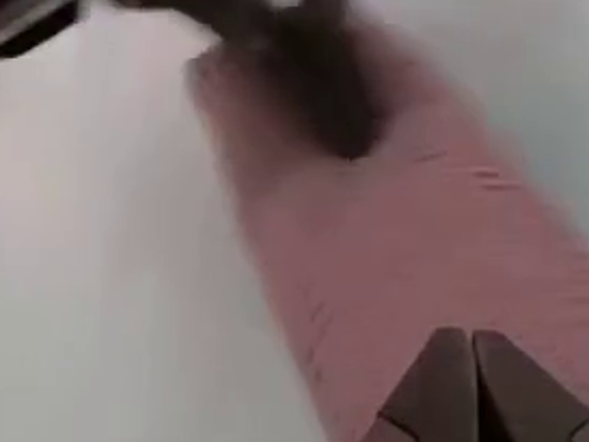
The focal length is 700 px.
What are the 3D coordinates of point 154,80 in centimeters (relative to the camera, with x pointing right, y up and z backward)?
(-7.1, 7.3, -38.0)

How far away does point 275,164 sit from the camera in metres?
0.271

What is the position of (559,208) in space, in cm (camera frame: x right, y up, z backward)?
(8.2, 0.4, -20.6)

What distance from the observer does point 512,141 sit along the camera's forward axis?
0.755ft

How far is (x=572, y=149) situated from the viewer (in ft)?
0.706

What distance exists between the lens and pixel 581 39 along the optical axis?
237 millimetres

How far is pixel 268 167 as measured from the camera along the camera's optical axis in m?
0.272

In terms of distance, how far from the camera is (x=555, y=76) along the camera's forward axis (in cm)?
23.5

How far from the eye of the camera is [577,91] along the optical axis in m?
0.226

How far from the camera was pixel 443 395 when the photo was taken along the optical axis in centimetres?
7.8

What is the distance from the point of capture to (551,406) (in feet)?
0.240
